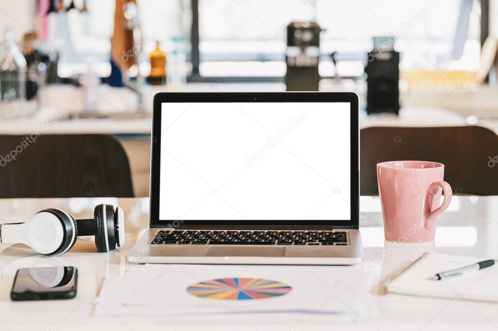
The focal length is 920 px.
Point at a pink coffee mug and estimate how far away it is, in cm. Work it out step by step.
Pixel: (412, 199)
Edges: (410, 241), (413, 161)
Size in the image = √((413 - 410)² + (241 - 161)²) = 80 px
Actual size ≈ 11.6 cm
Depth = focal length × actual size / size in the image = 920 × 11.6 / 80 = 133.4 cm
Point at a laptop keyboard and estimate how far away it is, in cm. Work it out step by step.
Pixel: (252, 237)
Edges: (153, 239), (346, 239)
Size in the image = 346 - 153 = 193 px
Actual size ≈ 27.5 cm
Depth = focal length × actual size / size in the image = 920 × 27.5 / 193 = 131.1 cm
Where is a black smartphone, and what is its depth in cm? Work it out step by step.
Pixel: (44, 284)
Edges: (12, 287), (77, 280)
Size in the image = √((77 - 12)² + (287 - 280)²) = 65 px
Actual size ≈ 8.1 cm
Depth = focal length × actual size / size in the image = 920 × 8.1 / 65 = 114.6 cm
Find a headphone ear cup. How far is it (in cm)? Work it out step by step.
Pixel: (104, 228)
Edges: (103, 204), (106, 251)
Size in the image = √((106 - 103)² + (251 - 204)²) = 47 px
Actual size ≈ 6.6 cm
Depth = focal length × actual size / size in the image = 920 × 6.6 / 47 = 129.2 cm
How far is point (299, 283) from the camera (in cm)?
114.4
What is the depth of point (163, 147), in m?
1.401
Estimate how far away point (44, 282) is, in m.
1.141
